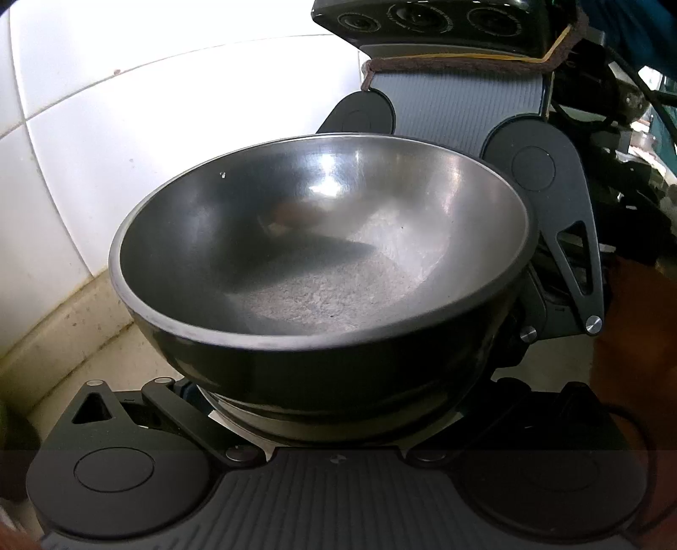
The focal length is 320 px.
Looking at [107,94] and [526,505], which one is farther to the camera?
[107,94]

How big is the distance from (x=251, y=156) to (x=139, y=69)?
0.17 meters

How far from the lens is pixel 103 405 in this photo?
70mm

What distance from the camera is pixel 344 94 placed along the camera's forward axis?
0.36m

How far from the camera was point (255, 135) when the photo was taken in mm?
298

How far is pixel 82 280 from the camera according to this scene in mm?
210

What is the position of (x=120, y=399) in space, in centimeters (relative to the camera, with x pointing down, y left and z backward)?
(3.5, 6.6, -7.6)

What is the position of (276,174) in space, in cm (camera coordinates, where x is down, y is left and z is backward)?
(-5.4, 2.9, -14.8)

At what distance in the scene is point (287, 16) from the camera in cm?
24.9

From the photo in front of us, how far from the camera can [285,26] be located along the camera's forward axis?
25.5cm

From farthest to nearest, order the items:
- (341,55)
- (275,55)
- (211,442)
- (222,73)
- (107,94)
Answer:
(341,55), (275,55), (222,73), (107,94), (211,442)

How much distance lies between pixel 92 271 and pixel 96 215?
49 millimetres

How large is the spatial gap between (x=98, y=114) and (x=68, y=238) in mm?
105

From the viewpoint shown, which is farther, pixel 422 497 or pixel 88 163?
pixel 88 163

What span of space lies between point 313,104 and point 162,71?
189 mm

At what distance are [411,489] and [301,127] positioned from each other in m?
0.37

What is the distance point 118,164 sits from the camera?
20.3 cm

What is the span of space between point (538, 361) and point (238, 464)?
164mm

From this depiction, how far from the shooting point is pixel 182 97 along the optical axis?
22.0 centimetres

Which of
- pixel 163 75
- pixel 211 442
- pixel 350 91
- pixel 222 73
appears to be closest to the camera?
pixel 211 442

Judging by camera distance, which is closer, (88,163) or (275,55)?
(88,163)

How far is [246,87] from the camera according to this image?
0.26 meters

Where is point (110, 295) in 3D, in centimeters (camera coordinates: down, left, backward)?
(1.0, 19.7, -22.5)
